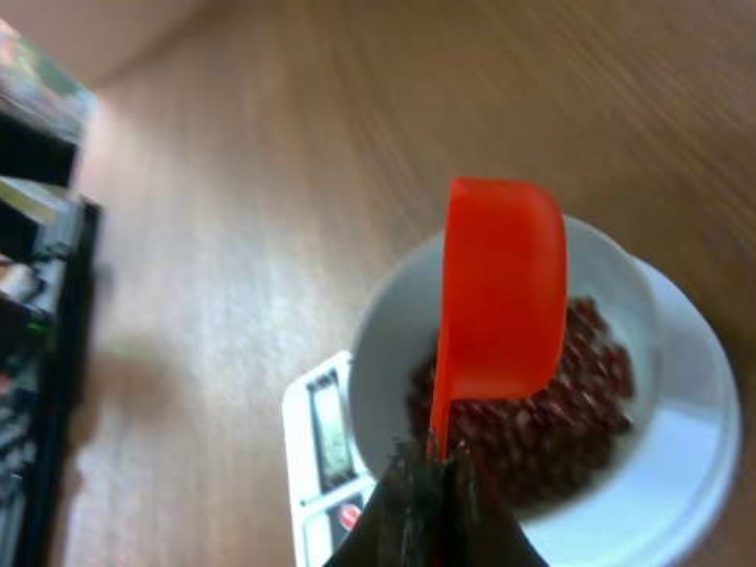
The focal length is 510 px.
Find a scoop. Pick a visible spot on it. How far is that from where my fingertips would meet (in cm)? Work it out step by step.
Where the fingertips would meet: at (445, 470), depth ≈ 9.5 cm
Scoop: at (504, 241), depth ≈ 10.4 cm
Forward = object depth - fingertip depth = 10.4 - 9.5 = 0.9 cm
Right of the fingertips ≈ 1.2 cm
Down from the fingertips ≈ -4.3 cm
Straight-line distance = √(forward² + right² + down²) = √(0.9² + 1.2² + (-4.3)²) = 4.6 cm
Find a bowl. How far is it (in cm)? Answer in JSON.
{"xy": [396, 339], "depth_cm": 22.1}
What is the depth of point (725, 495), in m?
0.204
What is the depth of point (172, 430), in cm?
35.8
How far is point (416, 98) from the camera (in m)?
0.424
